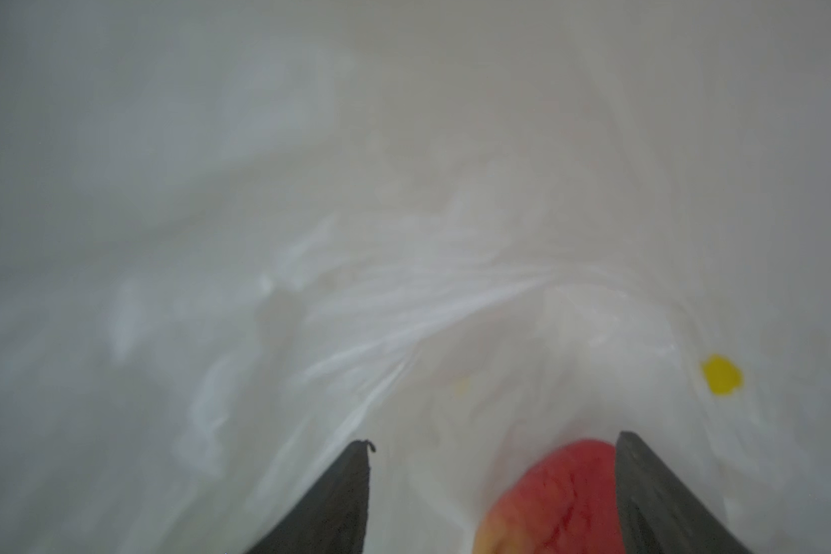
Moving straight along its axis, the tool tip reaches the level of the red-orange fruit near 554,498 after 2.9 cm.
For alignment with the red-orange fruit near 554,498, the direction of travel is right.
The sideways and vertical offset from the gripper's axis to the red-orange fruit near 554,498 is 3.9 cm to the right and 6.9 cm down.
